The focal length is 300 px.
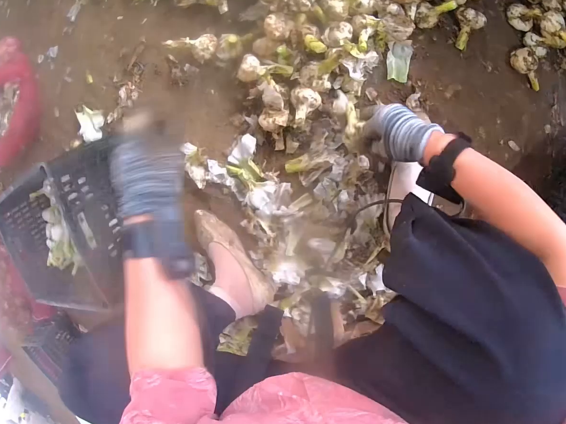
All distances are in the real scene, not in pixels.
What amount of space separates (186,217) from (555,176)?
782mm

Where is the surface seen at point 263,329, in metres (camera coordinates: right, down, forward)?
(-0.029, 0.159, 0.378)

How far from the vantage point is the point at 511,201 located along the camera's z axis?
9.61 inches

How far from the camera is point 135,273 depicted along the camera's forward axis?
0.885 feet

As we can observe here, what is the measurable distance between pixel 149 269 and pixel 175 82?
37.0 centimetres

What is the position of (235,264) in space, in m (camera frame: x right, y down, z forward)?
(-0.087, 0.094, 0.523)

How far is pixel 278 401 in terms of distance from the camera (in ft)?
0.79

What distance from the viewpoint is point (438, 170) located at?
12.38 inches

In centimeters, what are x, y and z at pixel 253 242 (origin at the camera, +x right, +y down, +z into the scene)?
(-6.1, 6.0, 59.4)

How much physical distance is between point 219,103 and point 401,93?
0.32m

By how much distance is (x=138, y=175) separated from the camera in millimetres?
277

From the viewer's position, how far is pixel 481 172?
27.1 cm

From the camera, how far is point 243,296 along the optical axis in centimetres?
51.2

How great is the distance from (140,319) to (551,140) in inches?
29.41

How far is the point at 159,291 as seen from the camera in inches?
10.85

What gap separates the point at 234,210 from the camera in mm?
555
